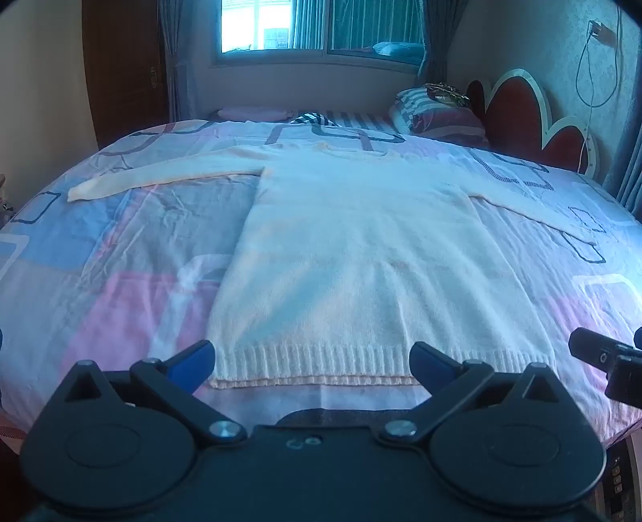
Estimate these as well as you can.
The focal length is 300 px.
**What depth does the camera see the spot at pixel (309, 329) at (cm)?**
26.0cm

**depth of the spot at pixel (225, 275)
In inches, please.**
12.0in

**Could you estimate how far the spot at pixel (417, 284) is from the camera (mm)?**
315mm

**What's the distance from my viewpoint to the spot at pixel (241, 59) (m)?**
1.792m

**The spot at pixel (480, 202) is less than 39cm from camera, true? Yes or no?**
No

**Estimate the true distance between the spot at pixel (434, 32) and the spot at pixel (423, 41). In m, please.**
0.123m

